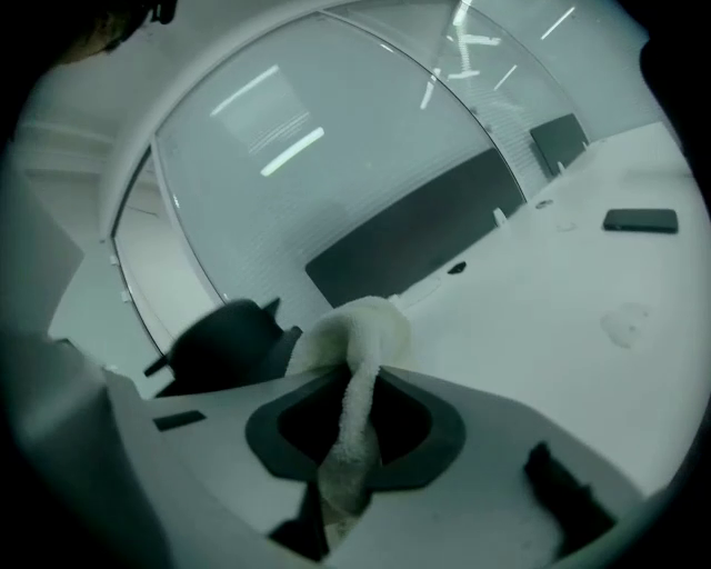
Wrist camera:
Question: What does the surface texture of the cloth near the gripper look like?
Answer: Fuzzy, like terry towelling

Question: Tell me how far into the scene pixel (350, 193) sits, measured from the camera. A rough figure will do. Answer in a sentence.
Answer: From where the picture was taken, pixel (350, 193) is about 493 millimeters away.

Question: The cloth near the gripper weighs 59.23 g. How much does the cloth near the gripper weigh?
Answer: The cloth weighs 59.23 g.

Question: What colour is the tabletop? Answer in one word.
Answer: White

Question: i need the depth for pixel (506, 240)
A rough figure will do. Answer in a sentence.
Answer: The z-distance from the camera to pixel (506, 240) is 368 millimeters.

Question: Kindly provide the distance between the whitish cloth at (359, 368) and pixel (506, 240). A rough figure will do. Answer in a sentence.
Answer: As the crow flies, the whitish cloth at (359, 368) to pixel (506, 240) is 521 millimeters.

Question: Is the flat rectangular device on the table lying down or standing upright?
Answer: It is lying flat on the table.

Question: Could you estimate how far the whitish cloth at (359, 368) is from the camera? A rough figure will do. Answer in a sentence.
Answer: The whitish cloth at (359, 368) sits 91 millimeters from the camera.

